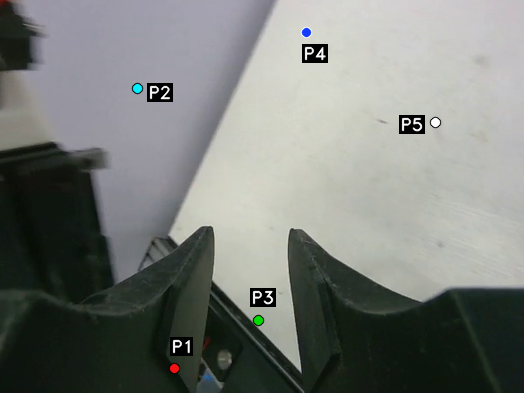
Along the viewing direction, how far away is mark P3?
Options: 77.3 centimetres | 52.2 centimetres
52.2 centimetres
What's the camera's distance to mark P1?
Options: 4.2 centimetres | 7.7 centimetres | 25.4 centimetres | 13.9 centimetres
7.7 centimetres
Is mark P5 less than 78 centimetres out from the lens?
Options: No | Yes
Yes
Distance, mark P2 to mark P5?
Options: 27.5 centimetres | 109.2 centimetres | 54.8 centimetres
54.8 centimetres
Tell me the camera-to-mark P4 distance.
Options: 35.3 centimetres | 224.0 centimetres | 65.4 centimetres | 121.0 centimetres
65.4 centimetres
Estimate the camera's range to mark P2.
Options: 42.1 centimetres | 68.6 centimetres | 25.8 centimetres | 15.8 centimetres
68.6 centimetres
